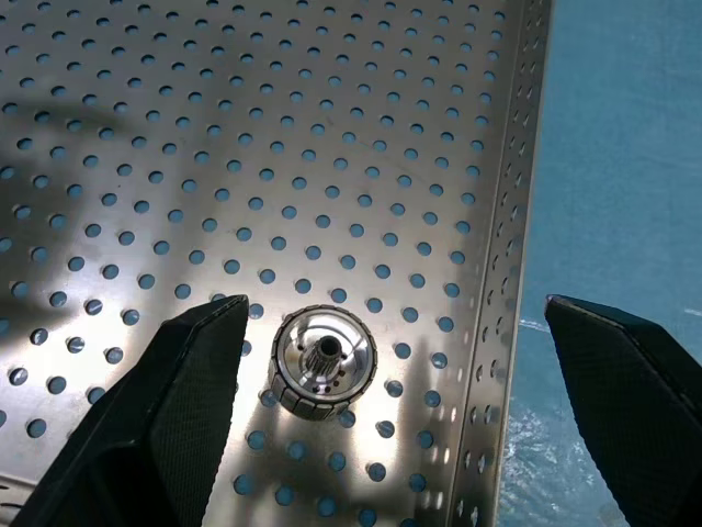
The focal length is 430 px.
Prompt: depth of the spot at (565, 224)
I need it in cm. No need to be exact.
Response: Along the camera's viewing axis, the spot at (565, 224) is 20 cm out.

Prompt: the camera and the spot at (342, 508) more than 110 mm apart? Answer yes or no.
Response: yes

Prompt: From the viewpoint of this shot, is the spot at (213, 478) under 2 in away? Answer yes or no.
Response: no

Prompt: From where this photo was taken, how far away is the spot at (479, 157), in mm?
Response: From the lens, the spot at (479, 157) is about 203 mm away.

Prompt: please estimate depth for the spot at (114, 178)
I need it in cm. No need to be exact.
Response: The z-distance from the camera to the spot at (114, 178) is 18 cm.

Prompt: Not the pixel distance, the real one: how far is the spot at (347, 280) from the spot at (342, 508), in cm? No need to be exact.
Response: The vector from the spot at (347, 280) to the spot at (342, 508) has a length of 8 cm.

